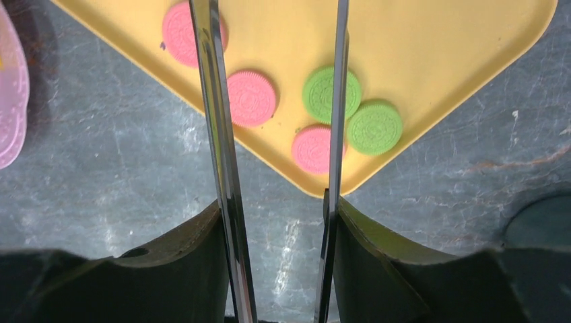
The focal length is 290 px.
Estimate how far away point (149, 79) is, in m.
0.231
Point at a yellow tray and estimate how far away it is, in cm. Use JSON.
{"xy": [433, 46], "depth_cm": 20.6}
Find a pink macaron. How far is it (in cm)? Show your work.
Position in the image: (310, 147)
Endpoints: (309, 172), (312, 125)
Size in the image = sqrt((312 - 309)^2 + (172 - 125)^2) = 47 px
Real size: about 4.2 cm
Depth = focal length * real size / size in the image = 290 * 4.2 / 47 = 25.9 cm
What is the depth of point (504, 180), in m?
0.262
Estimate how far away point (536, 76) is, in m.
0.216
